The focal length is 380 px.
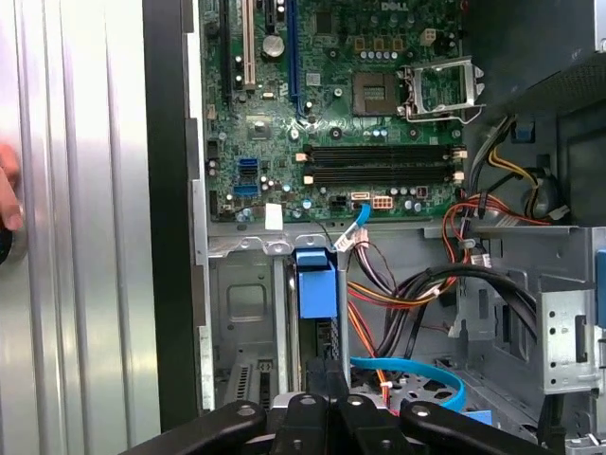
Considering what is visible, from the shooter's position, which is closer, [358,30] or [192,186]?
[192,186]

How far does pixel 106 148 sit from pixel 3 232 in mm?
113

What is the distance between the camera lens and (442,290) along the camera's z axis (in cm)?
32.8

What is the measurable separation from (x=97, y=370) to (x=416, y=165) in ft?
1.198

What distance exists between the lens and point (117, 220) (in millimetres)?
357

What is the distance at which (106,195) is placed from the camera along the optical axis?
0.356 metres

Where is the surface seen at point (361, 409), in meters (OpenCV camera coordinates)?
(0.018, 0.053, 0.112)

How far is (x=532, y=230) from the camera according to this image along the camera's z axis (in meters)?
0.265

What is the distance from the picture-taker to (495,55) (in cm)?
32.0

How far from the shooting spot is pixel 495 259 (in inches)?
12.62

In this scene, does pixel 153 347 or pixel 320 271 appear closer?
pixel 320 271

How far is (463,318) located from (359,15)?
297 mm

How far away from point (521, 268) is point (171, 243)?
25.5 cm

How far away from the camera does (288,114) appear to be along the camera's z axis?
0.353 meters

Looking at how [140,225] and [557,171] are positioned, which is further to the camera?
[557,171]

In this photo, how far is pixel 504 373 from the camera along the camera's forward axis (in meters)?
0.315

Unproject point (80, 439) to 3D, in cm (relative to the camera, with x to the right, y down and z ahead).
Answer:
(-21.4, 20.0, 35.7)
